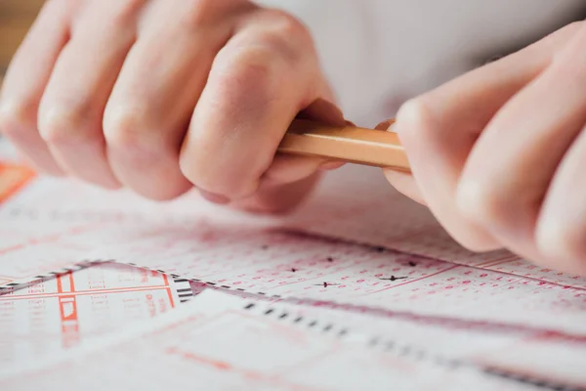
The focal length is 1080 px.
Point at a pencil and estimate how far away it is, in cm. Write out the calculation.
Position in the image: (346, 145)
Edges: (285, 135), (405, 154)
Apparent size = sqrt((405 - 285)**2 + (154 - 135)**2) = 121 px
Actual size ~ 3.0 cm
Depth = focal length * actual size / apparent size = 1080 * 3.0 / 121 = 26.8 cm
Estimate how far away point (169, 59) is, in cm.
28.1
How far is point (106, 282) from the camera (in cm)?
27.3
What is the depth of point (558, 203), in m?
0.219
